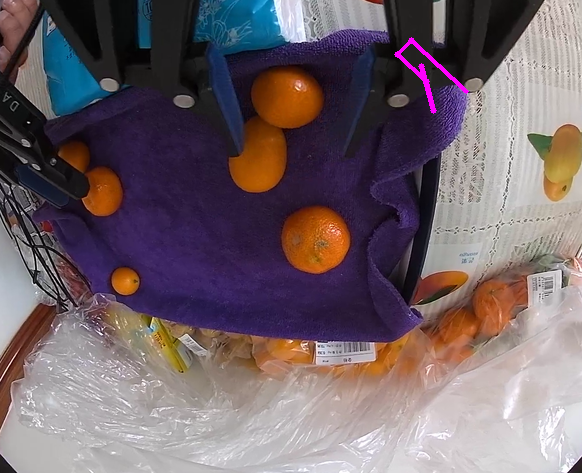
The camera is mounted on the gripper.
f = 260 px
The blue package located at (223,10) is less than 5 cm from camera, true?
nope
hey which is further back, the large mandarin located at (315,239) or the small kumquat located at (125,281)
the small kumquat
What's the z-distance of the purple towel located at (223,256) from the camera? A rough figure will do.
around 21 cm
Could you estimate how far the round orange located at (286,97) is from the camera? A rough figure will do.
around 10 cm
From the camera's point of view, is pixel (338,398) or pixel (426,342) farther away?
pixel (426,342)
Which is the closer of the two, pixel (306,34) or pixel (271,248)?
pixel (306,34)
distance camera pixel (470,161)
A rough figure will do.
around 13 cm
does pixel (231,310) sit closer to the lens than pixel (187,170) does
nope
